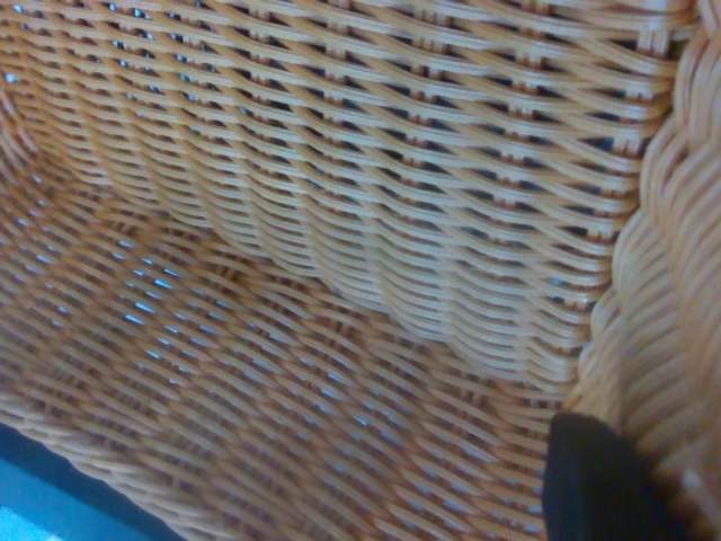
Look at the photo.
Input: Tell me how far into the scene the surface at (612, 463) sits, measured from the camera. Tell me briefly.
Output: That's 100 millimeters.
